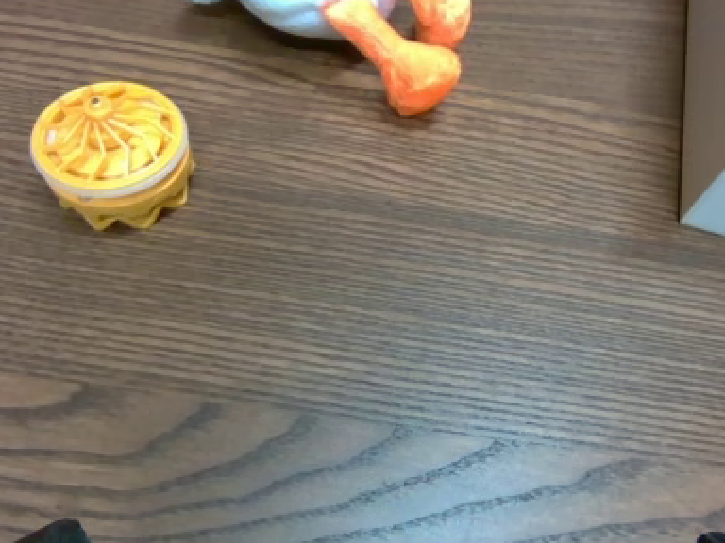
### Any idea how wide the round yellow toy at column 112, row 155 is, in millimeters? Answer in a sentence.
A gripper closing on the round yellow toy at column 112, row 155 needs an opening of about 50 millimeters.

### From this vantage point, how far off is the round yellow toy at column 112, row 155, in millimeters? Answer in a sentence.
The picture puts the round yellow toy at column 112, row 155 at a depth of 202 millimeters.

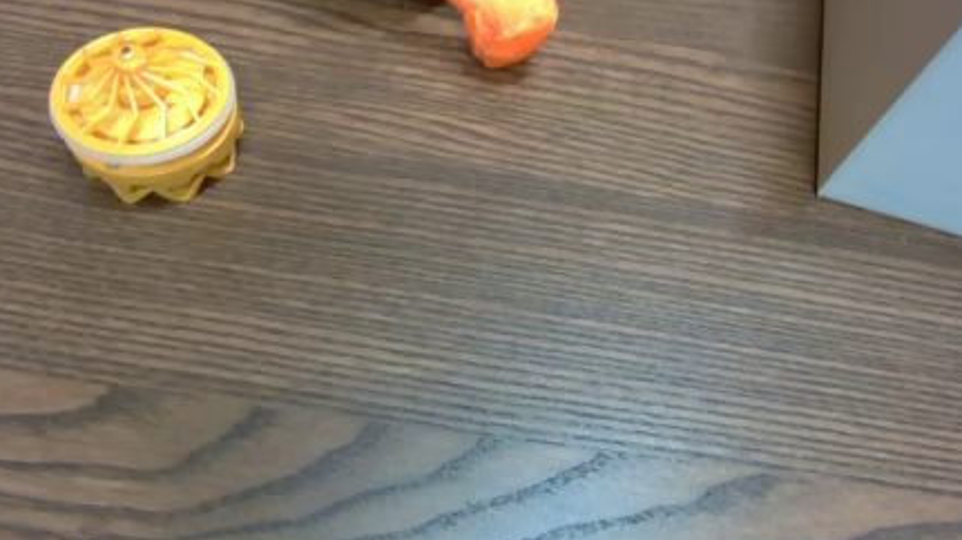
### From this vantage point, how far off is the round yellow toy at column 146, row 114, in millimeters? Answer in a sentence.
The picture puts the round yellow toy at column 146, row 114 at a depth of 202 millimeters.

